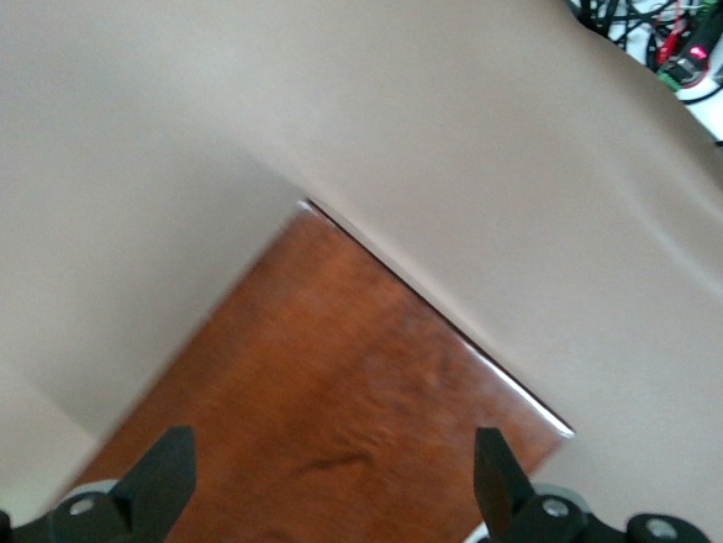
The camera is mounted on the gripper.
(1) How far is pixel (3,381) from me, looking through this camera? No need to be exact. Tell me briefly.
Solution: Measured from the camera, pixel (3,381) is 58 centimeters away.
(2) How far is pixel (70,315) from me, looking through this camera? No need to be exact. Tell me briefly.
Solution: Measured from the camera, pixel (70,315) is 57 centimeters away.
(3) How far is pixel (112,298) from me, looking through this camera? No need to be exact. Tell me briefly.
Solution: Measured from the camera, pixel (112,298) is 57 centimeters away.
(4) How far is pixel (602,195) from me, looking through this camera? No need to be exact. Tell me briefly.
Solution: Measured from the camera, pixel (602,195) is 54 centimeters away.
